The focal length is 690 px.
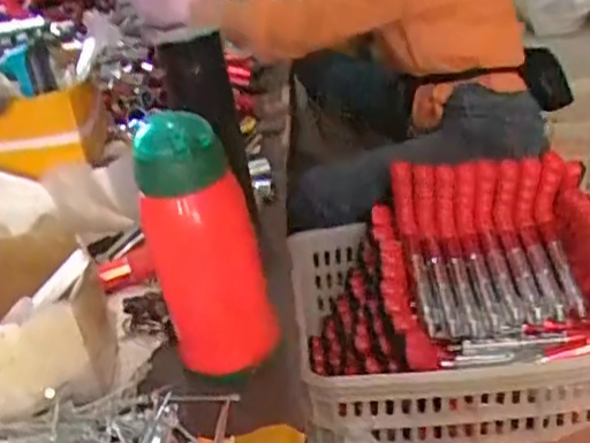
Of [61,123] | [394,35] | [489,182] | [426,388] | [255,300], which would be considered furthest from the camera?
[394,35]

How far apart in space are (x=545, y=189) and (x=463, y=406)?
20.11 inches

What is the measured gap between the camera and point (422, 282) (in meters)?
1.131

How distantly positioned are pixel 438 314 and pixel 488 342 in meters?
0.082

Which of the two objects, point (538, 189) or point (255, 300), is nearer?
point (255, 300)

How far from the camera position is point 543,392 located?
3.093 ft

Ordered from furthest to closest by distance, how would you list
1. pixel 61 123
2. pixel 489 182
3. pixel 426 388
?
pixel 489 182, pixel 426 388, pixel 61 123

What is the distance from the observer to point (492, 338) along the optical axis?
1026 millimetres

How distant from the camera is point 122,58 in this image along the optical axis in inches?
60.92

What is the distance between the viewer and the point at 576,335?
0.996 m

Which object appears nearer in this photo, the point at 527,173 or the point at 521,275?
the point at 521,275

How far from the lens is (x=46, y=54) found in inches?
30.01

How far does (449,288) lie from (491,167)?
0.236 metres

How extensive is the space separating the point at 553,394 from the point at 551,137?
1335mm

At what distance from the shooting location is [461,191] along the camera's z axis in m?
1.207

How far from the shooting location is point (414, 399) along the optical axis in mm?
927

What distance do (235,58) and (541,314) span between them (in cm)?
74.6

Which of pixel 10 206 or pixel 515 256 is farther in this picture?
pixel 515 256

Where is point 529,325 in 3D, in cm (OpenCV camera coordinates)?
(34.7, 15.3, 102.6)

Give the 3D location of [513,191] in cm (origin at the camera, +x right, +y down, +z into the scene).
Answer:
(39.3, -5.4, 125.1)

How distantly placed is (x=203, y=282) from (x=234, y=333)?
0.052 metres

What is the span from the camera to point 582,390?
0.939m

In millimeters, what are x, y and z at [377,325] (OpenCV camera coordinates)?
(132, 166, 1111)
